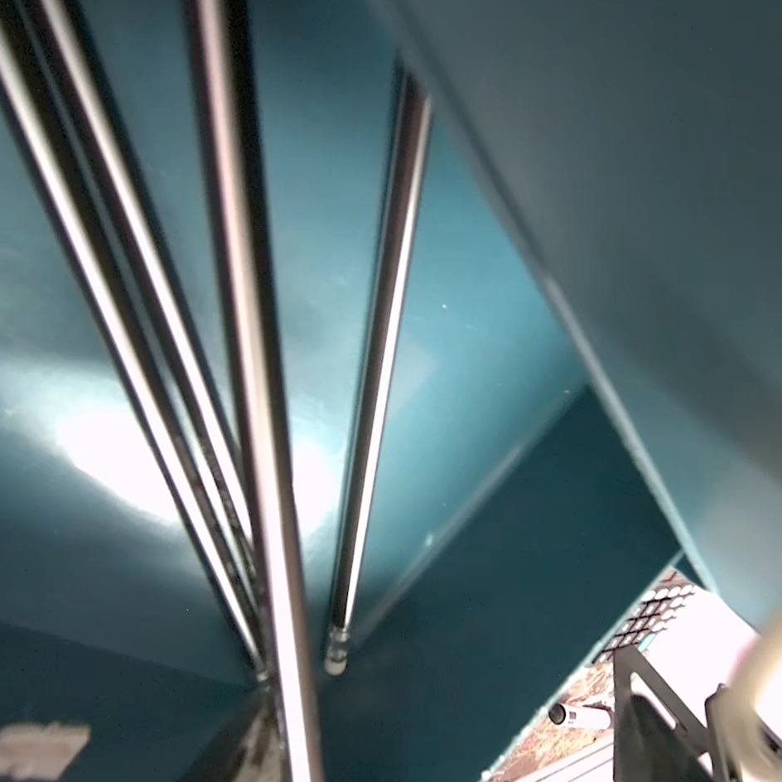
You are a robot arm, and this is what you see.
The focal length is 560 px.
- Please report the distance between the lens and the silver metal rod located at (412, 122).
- roughly 4.6 inches
